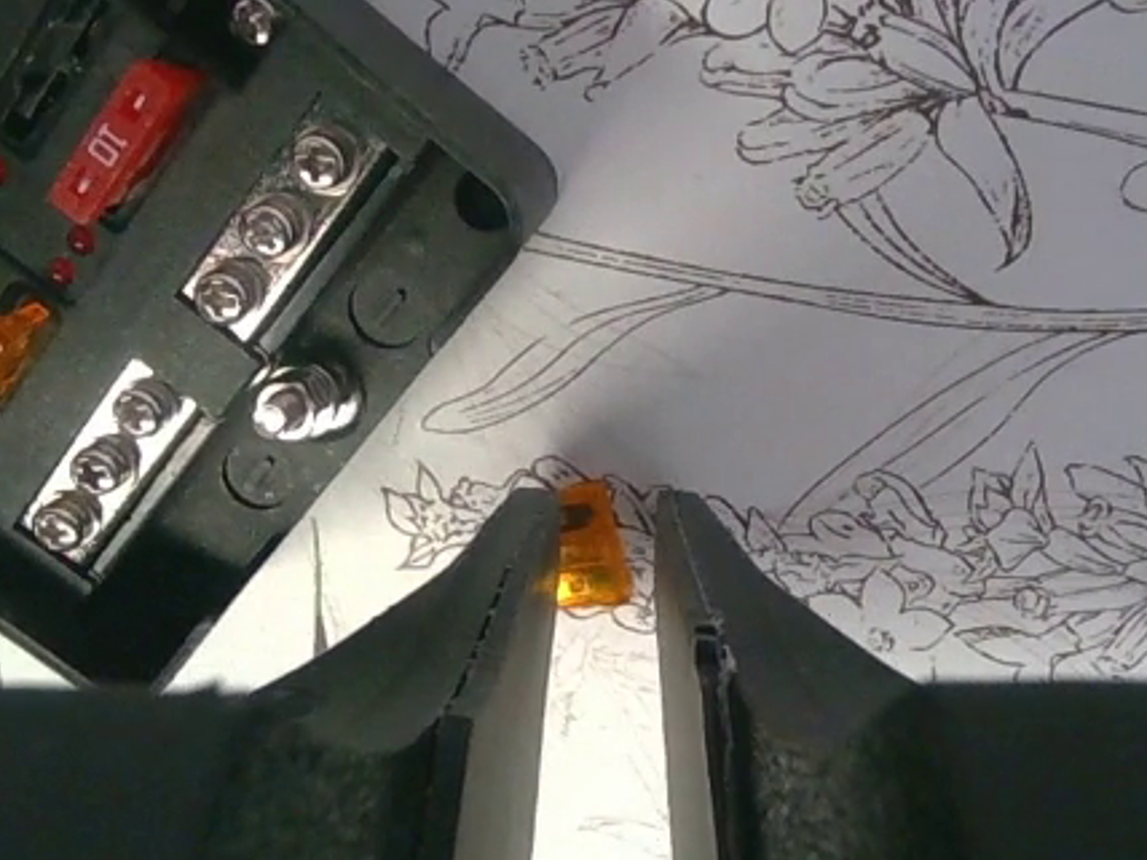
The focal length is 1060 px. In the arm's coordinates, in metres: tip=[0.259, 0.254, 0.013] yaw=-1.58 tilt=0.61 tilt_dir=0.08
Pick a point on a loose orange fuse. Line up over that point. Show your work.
Loose orange fuse: pixel (590, 550)
Going straight down, the gripper lands at: (585, 502)
Gap right in the image ≈ 0.001 m
Gap up in the image ≈ -0.007 m
Image right, in the arm's axes = (cos(yaw), sin(yaw)) = (cos(-1.58), sin(-1.58)) = (-0.009, -1.000)
Image up, in the arm's axes = (-sin(yaw), cos(yaw)) = (1.000, -0.009)
Move = gap right × image right + gap up × image up = 0.001 × (-0.009, -1.000) + (-0.007) × (1.000, -0.009) = (-0.007, -0.001) m
Target = tip + move = (0.259, 0.254) + (-0.007, -0.001) = (0.252, 0.253) m
Length of the move = √((-0.007)² + (-0.001)²) = 0.007 m
Lined up before the move (within 0.02 m)? 0.007 < 0.02, so yes
